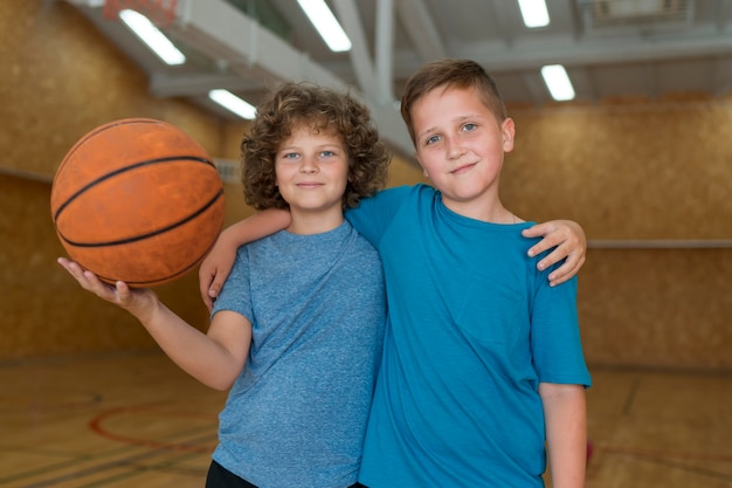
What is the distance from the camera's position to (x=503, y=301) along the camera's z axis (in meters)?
1.39

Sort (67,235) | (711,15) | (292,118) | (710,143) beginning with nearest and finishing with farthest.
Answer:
(67,235), (292,118), (711,15), (710,143)

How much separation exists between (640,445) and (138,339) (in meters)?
7.80

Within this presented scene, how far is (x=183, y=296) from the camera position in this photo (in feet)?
38.3

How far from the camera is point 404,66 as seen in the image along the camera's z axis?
970cm

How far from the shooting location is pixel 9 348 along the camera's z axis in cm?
842

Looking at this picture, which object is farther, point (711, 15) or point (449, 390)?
point (711, 15)

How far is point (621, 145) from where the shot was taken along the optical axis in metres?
11.0

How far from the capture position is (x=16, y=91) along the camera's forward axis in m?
8.31

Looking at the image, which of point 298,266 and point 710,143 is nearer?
point 298,266

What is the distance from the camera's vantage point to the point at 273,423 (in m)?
1.44

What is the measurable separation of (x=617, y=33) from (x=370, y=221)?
8063mm

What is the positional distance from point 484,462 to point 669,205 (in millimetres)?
10402

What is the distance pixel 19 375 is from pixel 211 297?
22.5 feet

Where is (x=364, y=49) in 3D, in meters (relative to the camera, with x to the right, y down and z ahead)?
(-0.02, -1.83, 6.91)

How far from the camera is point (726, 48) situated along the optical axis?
334 inches

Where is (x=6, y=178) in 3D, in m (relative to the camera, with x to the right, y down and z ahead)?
(-4.16, -0.76, 8.47)

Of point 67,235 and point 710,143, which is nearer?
point 67,235

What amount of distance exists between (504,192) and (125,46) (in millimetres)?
5985

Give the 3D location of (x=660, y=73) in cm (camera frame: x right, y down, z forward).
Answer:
(407, -236, 1012)

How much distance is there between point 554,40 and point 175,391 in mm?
6074

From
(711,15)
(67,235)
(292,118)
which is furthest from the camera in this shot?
(711,15)

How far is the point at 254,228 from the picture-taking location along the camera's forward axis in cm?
162
